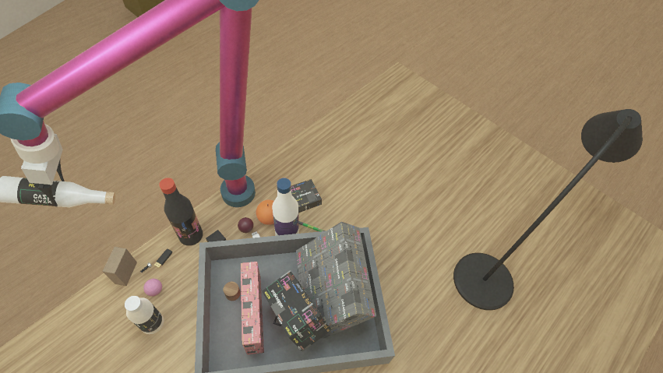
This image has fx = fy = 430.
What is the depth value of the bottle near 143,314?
0.86 m
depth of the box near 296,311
0.84 m
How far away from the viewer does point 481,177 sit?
1.23 m
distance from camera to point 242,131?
0.93 m
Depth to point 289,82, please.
2.48 m
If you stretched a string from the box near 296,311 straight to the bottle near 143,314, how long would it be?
0.31 m
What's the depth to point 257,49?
2.62 m
